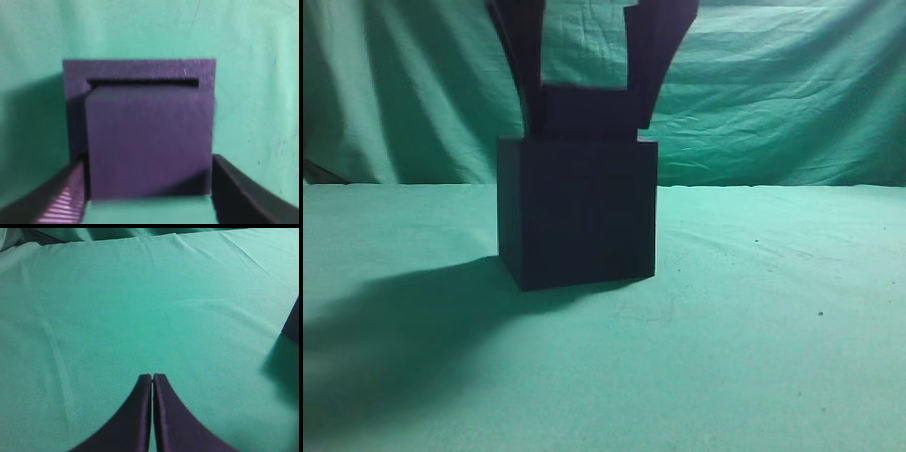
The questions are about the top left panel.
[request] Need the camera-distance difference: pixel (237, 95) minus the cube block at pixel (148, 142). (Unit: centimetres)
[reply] 11 centimetres
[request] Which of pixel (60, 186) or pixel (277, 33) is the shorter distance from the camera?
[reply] Pixel (60, 186)
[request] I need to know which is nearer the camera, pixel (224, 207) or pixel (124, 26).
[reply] Pixel (224, 207)
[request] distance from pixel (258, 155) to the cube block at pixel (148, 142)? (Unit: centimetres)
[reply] 16 centimetres
